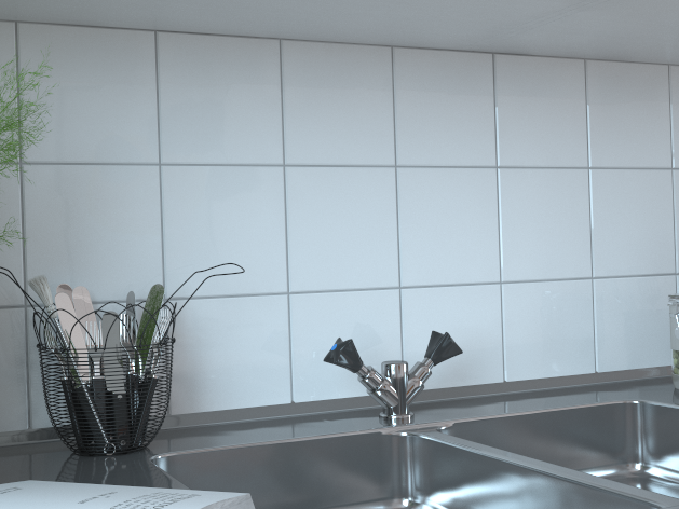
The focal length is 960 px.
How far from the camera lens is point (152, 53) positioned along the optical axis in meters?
1.31

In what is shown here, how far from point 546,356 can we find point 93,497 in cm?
99

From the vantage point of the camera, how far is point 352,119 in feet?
4.73

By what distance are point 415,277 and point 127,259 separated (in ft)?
1.48

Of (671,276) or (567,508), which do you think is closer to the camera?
(567,508)

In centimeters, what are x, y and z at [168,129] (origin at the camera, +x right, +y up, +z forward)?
(-24, 17, 131)

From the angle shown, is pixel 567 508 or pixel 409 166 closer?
pixel 567 508

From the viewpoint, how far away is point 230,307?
1.35m

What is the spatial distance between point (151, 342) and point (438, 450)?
0.39 m

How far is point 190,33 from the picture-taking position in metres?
1.33

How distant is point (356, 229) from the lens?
144 centimetres

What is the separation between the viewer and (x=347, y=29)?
1359 millimetres

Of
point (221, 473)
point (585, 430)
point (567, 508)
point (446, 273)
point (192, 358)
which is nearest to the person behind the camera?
point (567, 508)

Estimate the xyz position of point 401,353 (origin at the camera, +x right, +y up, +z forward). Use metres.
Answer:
(0.09, -0.15, 1.47)

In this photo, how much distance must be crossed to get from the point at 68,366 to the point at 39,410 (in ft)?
0.59

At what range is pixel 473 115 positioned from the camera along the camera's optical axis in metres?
1.54

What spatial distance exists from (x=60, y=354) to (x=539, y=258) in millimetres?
800

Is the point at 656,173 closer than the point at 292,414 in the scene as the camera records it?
No

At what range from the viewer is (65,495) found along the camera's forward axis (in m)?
0.78

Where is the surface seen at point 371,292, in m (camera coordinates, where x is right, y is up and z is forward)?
(0.05, -0.06, 1.45)

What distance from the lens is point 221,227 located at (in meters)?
1.35

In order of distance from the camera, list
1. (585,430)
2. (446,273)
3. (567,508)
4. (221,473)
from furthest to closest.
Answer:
(446,273) → (585,430) → (221,473) → (567,508)

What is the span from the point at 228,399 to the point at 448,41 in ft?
2.07
